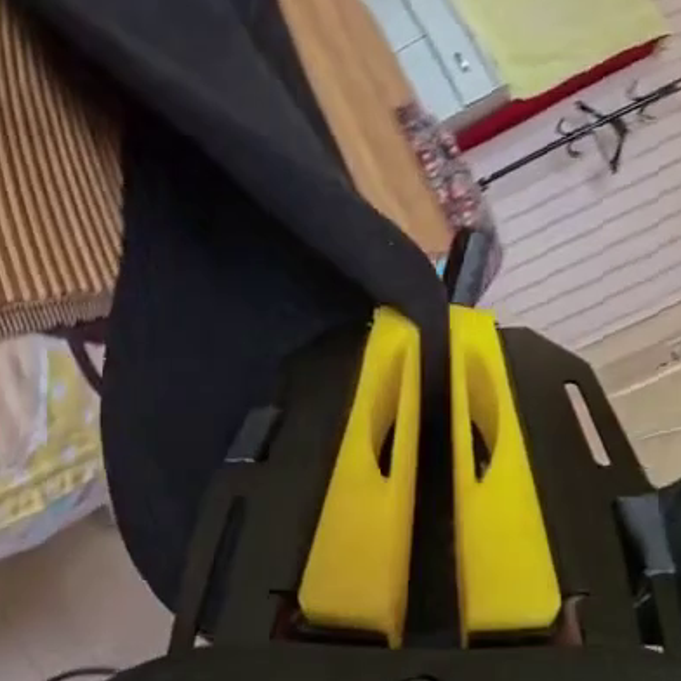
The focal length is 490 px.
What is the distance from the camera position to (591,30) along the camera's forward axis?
2357mm

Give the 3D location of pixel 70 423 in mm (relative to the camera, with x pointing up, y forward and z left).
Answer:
(-58, 324, 193)

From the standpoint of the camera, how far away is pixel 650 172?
8.870 feet

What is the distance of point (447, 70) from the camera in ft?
8.689

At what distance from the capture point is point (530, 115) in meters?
2.925

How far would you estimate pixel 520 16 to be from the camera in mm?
2508

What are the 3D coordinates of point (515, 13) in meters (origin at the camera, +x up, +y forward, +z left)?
(2.066, 2.515, -1.009)

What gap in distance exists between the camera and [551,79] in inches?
100.74

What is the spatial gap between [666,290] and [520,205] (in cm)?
121.3

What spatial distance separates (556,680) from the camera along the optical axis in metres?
0.046

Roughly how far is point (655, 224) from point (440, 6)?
2045 millimetres

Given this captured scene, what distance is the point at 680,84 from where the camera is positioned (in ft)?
7.948

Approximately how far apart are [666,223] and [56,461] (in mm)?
3522

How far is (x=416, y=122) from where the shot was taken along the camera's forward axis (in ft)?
4.546

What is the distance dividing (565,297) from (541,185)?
0.826 metres

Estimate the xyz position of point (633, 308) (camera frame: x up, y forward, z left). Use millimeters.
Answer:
(218, 3017, -2042)

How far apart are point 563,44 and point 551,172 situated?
2.893 feet

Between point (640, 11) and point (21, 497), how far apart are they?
347.9cm
